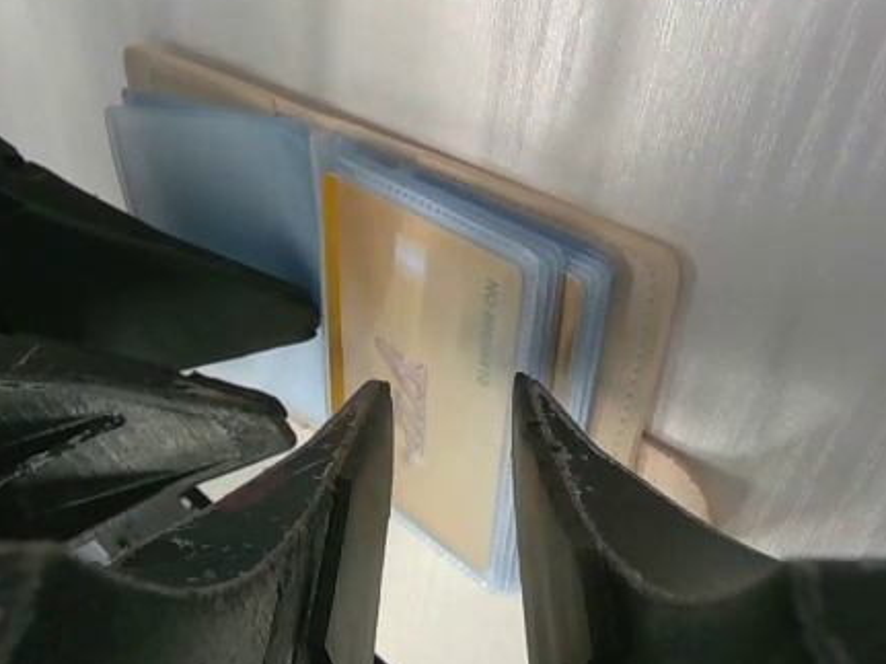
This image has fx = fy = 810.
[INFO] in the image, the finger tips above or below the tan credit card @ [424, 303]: Below
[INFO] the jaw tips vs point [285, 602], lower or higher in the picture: Higher
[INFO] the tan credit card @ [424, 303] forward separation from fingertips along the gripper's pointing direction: 2.4 cm
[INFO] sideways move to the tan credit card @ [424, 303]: Left 0.6 cm
